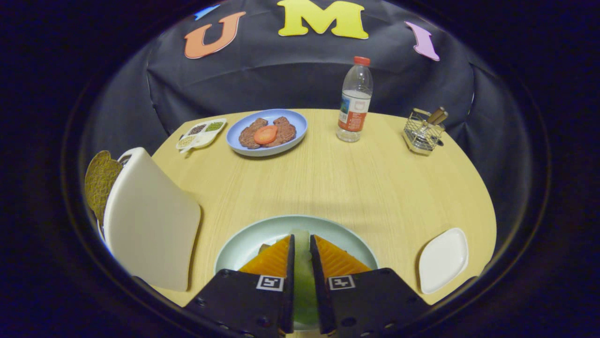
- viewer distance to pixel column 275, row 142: 0.34 m.
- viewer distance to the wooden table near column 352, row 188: 0.26 m.
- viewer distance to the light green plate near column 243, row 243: 0.18 m.
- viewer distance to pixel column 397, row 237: 0.18 m.
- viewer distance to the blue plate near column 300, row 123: 0.39 m.
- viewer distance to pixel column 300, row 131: 0.37 m.
